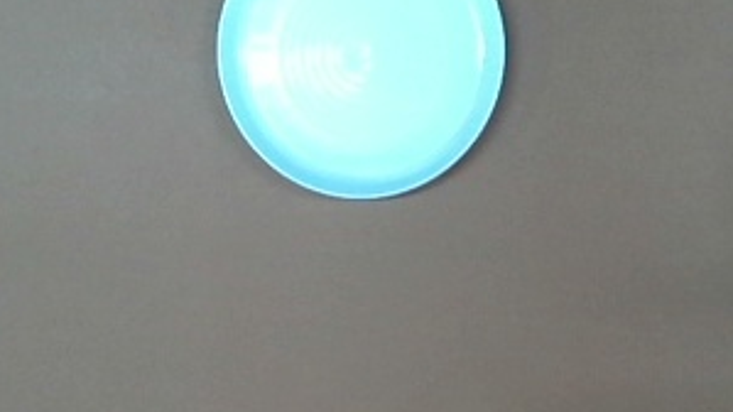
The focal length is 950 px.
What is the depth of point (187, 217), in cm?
65.7
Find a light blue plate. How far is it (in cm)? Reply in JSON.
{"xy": [364, 47], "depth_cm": 62.6}
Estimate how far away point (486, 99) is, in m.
0.624
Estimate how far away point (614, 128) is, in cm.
63.4
